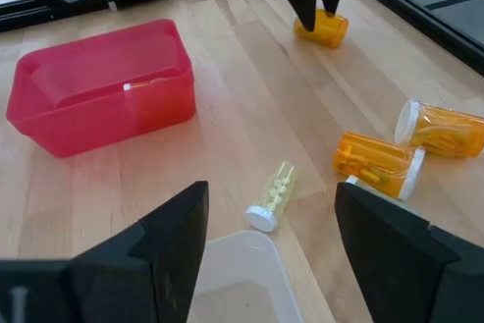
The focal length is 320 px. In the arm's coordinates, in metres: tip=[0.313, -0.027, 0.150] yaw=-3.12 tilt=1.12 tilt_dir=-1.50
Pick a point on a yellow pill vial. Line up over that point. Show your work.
Yellow pill vial: pixel (449, 132)
Spot straight below the gripper: below the image
Error right in the image ≈ 0.166 m
Error up in the image ≈ 0.146 m
Image right, in the arm's axes = (cos(yaw), sin(yaw)) = (cos(-3.12), sin(-3.12)) = (-1.000, -0.022)
Image up, in the arm's axes = (-sin(yaw), cos(yaw)) = (0.022, -1.000)
Move = error right × image right + error up × image up = 0.166 × (-1.000, -0.022) + 0.146 × (0.022, -1.000) = (-0.163, -0.150) m
New position = tip + move = (0.313, -0.027) + (-0.163, -0.150) = (0.150, -0.177) m
Distance to move = √((-0.163)² + (-0.150)²) = 0.222 m
Already lined up (within 0.02 m)? 0.222 ≥ 0.02, so no
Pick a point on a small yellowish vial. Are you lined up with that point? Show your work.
Small yellowish vial: pixel (265, 211)
Spot straight below the gripper: below the image
Error right in the image ≈ -0.006 m
Error up in the image ≈ 0.077 m
Image right, in the arm's axes = (cos(yaw), sin(yaw)) = (cos(-3.12), sin(-3.12)) = (-1.000, -0.022)
Image up, in the arm's axes = (-sin(yaw), cos(yaw)) = (0.022, -1.000)
Move = error right × image right + error up × image up = -0.006 × (-1.000, -0.022) + 0.077 × (0.022, -1.000) = (0.008, -0.077) m
New position = tip + move = (0.313, -0.027) + (0.008, -0.077) = (0.321, -0.104) m
Distance to move = √(0.008² + (-0.077)²) = 0.077 m
Lined up (within 0.02 m)? 0.077 ≥ 0.02, so no
